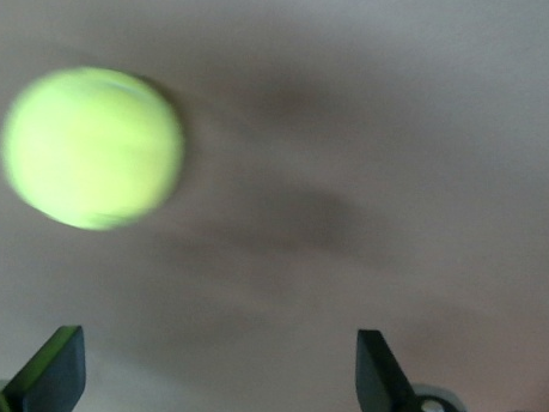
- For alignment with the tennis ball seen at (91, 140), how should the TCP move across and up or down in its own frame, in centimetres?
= 6.1 to the left, 6.8 up
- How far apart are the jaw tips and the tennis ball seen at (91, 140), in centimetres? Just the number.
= 10.3
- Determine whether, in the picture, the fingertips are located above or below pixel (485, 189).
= below
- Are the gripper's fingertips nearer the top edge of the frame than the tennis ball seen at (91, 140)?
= no
